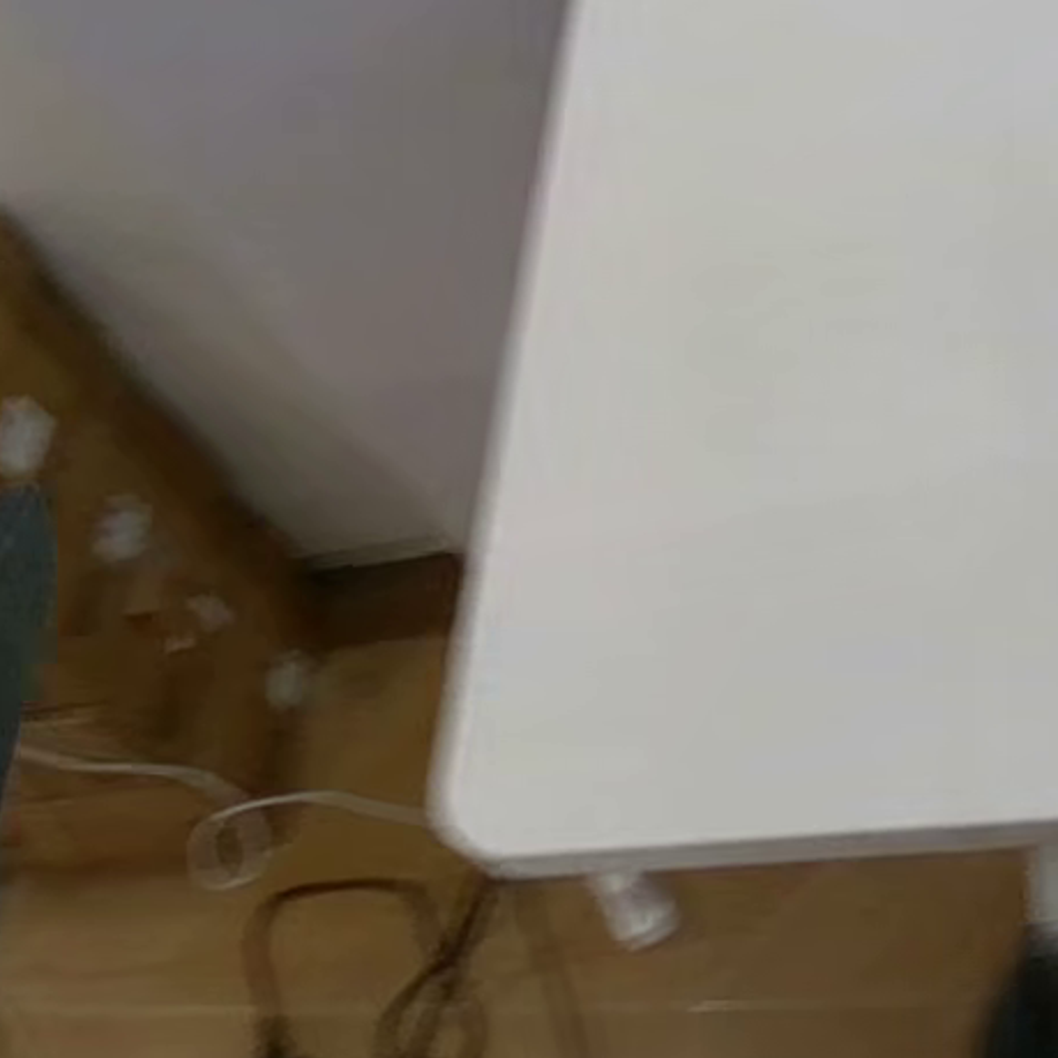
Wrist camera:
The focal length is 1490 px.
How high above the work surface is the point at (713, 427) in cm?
About 0 cm.
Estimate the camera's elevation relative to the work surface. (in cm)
About 40 cm.
